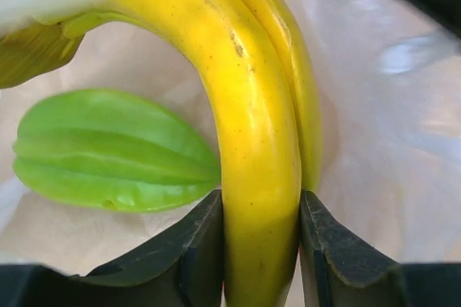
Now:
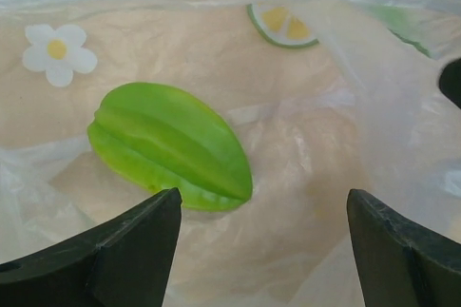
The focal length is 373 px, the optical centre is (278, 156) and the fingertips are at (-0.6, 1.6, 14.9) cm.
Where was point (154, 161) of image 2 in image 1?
[101, 175]
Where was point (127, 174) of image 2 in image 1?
[75, 199]
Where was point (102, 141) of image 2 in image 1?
[33, 174]
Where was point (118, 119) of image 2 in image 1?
[40, 144]
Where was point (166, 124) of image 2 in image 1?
[93, 130]
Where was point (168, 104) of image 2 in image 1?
[91, 108]
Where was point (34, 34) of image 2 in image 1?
out of view
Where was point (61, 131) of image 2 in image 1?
out of view
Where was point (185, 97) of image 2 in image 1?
[110, 95]
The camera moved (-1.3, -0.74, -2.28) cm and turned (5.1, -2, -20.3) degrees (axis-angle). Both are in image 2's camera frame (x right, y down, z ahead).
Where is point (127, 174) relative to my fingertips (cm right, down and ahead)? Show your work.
Same point in image 1: (75, 199)
Lens distortion: small
Corrected for the turn = (75, 199) rotated by (-5.1, 2, 20.3) degrees = (82, 161)
Parallax in x = 82 − 127 = -45 px
Pixels from centre = 82 − 278 = -196 px
Depth = (focal length × move right − pixels from centre × move ahead) / parallax = (373 × (-1.3) − (-196) × (-2.28)) / (-45) = (-484.9 − 446.88) / (-45) = -931.78 / (-45) = 20.7 cm
Right of the camera = (x − centre x) × depth / focal length = (127 − 278) × 20.7 / 373 = -8.4 cm
Down from the camera = (y − centre y) × depth / focal length = (174 − 156) × 20.7 / 373 = 1.0 cm
Offset = (right, down, depth) − fingertips = (-8.4, 1.0, 20.7) − (-0.6, 1.6, 14.9) = (-7.8, -0.6, 5.8) cm
Between the fingers? no
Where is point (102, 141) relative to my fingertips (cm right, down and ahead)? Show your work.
Same point in image 1: (33, 174)
Lens distortion: small
Corrected for the turn = (33, 174) rotated by (-5.1, 2, 20.3) degrees = (54, 124)
Parallax in x = 54 − 102 = -48 px
Pixels from centre = 54 − 278 = -224 px
Depth = (focal length × move right − pixels from centre × move ahead) / parallax = (373 × (-1.3) − (-224) × (-2.28)) / (-48) = (-484.9 − 510.72) / (-48) = -995.62 / (-48) = 20.7 cm
Right of the camera = (x − centre x) × depth / focal length = (102 − 278) × 20.7 / 373 = -9.8 cm
Down from the camera = (y − centre y) × depth / focal length = (141 − 156) × 20.7 / 373 = -0.8 cm
Offset = (right, down, depth) − fingertips = (-9.8, -0.8, 20.7) − (-0.6, 1.6, 14.9) = (-9.2, -2.4, 5.8) cm
Between the fingers? no
